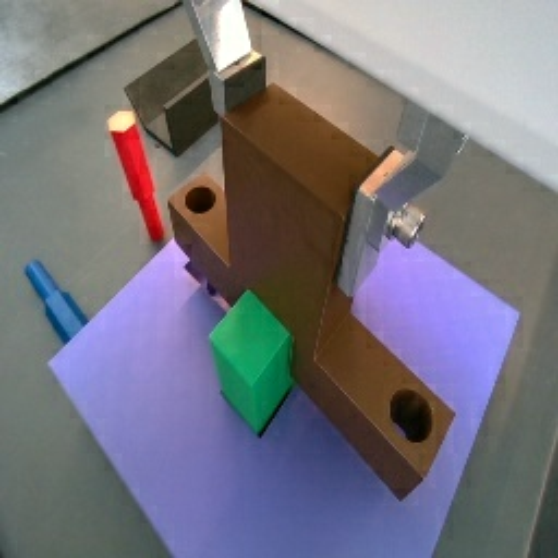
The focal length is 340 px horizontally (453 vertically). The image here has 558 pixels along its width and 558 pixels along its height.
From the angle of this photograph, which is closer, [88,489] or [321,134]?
[321,134]

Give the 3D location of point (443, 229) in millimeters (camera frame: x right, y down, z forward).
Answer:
(172, -39, 341)

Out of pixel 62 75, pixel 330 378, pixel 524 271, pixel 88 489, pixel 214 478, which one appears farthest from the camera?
pixel 62 75

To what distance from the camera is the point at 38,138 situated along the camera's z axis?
0.417 metres

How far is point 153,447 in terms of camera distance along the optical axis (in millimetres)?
197

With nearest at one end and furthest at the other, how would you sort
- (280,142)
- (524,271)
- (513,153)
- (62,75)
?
(513,153) < (280,142) < (524,271) < (62,75)

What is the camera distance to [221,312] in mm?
239

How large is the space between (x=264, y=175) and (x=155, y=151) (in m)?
0.309

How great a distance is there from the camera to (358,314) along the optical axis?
9.33 inches

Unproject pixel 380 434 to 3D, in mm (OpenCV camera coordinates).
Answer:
(50, 53, 157)

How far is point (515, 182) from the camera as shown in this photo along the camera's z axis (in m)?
0.370

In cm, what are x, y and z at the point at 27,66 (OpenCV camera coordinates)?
(-32.9, -21.6, 45.4)

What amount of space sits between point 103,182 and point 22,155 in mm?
114

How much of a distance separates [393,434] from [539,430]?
17.4 cm

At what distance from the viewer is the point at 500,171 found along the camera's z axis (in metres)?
0.378

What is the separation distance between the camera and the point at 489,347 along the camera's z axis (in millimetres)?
225

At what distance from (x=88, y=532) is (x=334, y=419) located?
0.176 metres

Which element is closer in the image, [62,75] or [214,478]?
[214,478]

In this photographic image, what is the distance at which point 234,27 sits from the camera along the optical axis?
0.137m

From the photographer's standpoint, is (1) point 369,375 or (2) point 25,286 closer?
(1) point 369,375

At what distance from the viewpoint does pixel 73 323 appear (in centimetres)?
27.4

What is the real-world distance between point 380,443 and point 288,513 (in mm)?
59

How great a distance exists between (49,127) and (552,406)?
567 mm
